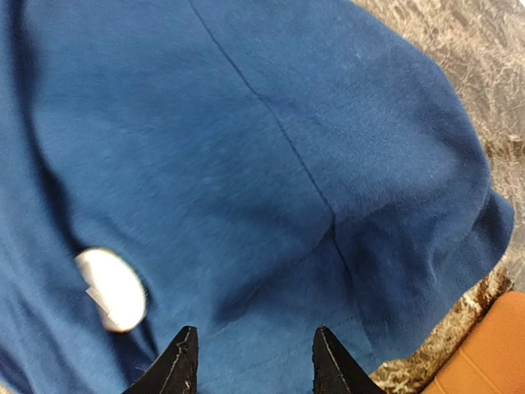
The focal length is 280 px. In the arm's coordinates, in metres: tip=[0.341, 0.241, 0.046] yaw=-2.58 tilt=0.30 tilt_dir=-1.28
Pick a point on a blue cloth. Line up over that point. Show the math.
Blue cloth: at (270, 148)
Where the gripper would land: (251, 306)
Error right in the picture ~ 0.007 m
Error up in the picture ~ 0.068 m
Picture right, in the arm's axes = (cos(yaw), sin(yaw)) = (cos(-2.58), sin(-2.58)) = (-0.846, -0.533)
Picture up, in the arm's axes = (-sin(yaw), cos(yaw)) = (0.533, -0.846)
Move = error right * picture right + error up * picture up = 0.007 * (-0.846, -0.533) + 0.068 * (0.533, -0.846) = (0.030, -0.061) m
Target = tip + move = (0.341, 0.241) + (0.030, -0.061) = (0.371, 0.180) m
Distance to move = sqrt(0.030**2 + (-0.061)**2) = 0.068 m
Lined up before moving (within 0.02 m)? 0.068 >= 0.02, so no
